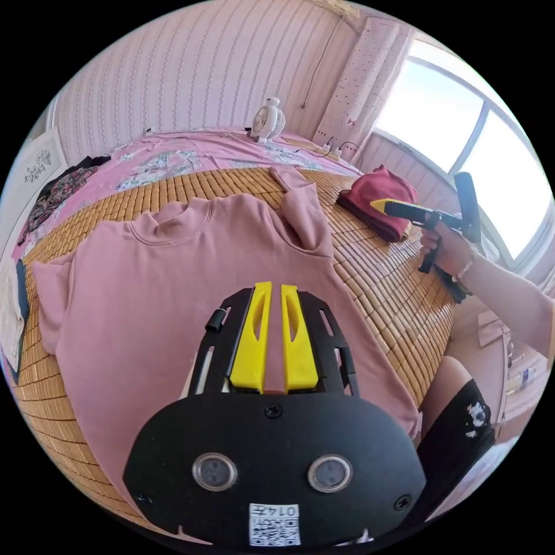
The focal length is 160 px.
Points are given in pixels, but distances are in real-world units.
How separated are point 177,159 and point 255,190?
0.47 m

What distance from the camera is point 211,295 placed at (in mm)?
244

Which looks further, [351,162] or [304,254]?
[351,162]

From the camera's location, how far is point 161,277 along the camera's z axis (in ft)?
0.76

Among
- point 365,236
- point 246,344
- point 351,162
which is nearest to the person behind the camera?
point 246,344

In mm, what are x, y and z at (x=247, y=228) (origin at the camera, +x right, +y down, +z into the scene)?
(-66, -115, 327)

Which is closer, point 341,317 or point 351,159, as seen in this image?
point 341,317

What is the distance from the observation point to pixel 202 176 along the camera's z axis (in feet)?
1.48

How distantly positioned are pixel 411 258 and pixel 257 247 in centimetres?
58.7

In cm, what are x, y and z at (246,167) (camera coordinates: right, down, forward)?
(-12.9, -45.9, 54.7)

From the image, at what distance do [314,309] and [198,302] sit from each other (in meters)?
0.20

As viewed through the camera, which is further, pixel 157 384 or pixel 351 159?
pixel 351 159

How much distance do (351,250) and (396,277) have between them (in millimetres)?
163

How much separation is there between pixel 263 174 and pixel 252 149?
362mm

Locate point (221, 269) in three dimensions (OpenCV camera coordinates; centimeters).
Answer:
(-9.9, -2.3, 27.2)

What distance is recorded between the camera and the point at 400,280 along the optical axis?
1.315 feet

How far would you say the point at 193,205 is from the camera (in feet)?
1.07

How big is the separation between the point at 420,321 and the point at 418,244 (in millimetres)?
479

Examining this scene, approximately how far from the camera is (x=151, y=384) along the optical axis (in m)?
0.15

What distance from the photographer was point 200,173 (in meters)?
0.46

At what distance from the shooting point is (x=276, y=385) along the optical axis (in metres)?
0.20

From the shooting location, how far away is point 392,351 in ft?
0.87

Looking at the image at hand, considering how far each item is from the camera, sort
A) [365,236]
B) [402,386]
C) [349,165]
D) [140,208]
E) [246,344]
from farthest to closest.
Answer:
[349,165] > [365,236] > [140,208] > [402,386] > [246,344]
